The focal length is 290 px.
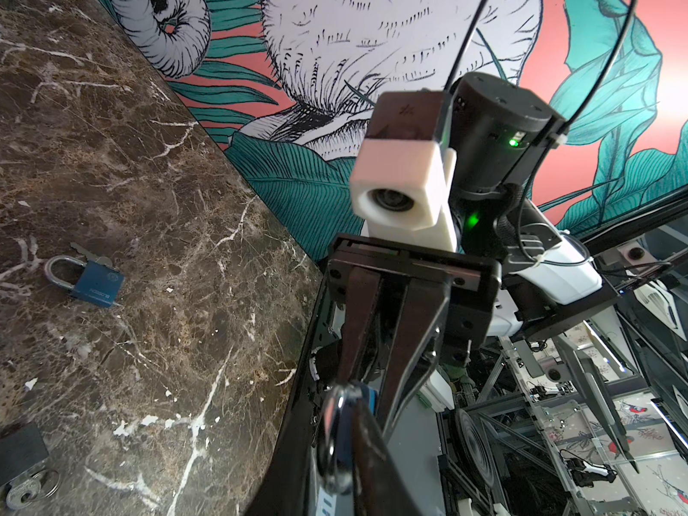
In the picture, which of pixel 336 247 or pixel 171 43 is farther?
pixel 171 43

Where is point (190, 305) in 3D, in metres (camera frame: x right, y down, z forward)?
(-0.203, 0.058, 0.371)

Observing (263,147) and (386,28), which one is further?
(263,147)

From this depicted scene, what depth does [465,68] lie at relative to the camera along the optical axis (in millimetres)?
537

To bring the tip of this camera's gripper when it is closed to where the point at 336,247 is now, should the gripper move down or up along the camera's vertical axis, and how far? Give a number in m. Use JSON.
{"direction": "up", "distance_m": 0.054}

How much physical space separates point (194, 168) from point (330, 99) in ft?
0.98

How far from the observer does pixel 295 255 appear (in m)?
0.64

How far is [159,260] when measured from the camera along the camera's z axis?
0.36 meters

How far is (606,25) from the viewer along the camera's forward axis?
0.49 metres

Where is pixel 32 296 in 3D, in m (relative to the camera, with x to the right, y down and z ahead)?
(-0.279, 0.032, 0.243)

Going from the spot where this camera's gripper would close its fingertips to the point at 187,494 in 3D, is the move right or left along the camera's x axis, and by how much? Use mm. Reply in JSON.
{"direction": "left", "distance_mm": 147}

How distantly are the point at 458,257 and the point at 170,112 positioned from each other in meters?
0.57

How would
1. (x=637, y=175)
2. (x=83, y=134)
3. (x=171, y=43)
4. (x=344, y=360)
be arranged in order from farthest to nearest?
(x=637, y=175)
(x=171, y=43)
(x=83, y=134)
(x=344, y=360)

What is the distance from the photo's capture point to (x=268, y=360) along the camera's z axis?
0.44m

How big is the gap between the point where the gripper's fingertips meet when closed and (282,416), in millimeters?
372

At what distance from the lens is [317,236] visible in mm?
744

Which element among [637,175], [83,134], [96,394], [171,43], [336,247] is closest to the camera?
[336,247]

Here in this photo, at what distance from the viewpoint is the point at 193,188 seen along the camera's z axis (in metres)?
0.47

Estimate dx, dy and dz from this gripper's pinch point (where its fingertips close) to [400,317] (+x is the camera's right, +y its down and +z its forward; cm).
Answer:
(3.5, -2.0, 5.6)

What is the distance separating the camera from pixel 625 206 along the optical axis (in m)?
0.64

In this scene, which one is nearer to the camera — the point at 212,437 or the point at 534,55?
the point at 212,437

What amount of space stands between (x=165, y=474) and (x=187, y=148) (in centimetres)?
45.4

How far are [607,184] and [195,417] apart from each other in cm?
82.2

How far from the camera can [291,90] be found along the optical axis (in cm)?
58.4

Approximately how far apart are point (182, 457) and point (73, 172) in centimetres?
32.3

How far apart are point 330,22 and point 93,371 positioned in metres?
0.61

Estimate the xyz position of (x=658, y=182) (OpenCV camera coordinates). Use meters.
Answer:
(0.623, -0.141, 0.610)
